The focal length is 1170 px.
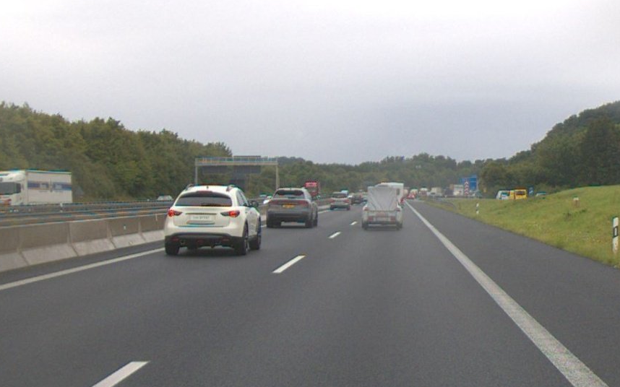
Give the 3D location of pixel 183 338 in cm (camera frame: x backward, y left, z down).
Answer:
(-1266, 134, 148)

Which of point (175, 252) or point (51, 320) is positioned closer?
point (51, 320)

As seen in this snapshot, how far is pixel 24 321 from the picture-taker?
45.8 ft

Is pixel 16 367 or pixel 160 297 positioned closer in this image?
pixel 16 367

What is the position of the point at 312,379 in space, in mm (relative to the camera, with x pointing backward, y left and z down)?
(-9778, -22, 1481)

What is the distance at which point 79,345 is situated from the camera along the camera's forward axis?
11944 millimetres

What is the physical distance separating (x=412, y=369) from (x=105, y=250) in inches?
770

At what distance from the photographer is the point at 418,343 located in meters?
12.1

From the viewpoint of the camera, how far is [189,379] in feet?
31.8

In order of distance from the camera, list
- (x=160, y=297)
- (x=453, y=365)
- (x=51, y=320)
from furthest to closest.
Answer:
(x=160, y=297), (x=51, y=320), (x=453, y=365)

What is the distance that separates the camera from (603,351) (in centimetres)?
1132

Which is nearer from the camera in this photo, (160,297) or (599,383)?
(599,383)

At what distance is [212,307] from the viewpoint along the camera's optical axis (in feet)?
51.5

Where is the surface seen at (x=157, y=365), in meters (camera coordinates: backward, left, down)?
(-10.55, 1.35, 1.46)

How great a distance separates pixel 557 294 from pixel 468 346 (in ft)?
21.2

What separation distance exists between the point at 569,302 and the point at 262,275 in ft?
22.8

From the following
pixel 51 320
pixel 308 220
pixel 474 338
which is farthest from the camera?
pixel 308 220

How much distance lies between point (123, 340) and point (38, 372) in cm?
233

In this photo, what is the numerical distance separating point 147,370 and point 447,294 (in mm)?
8420

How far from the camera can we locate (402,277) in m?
21.2

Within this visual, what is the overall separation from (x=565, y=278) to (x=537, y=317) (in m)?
6.83

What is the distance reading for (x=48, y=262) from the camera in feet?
79.7

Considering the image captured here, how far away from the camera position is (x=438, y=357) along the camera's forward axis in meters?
10.9
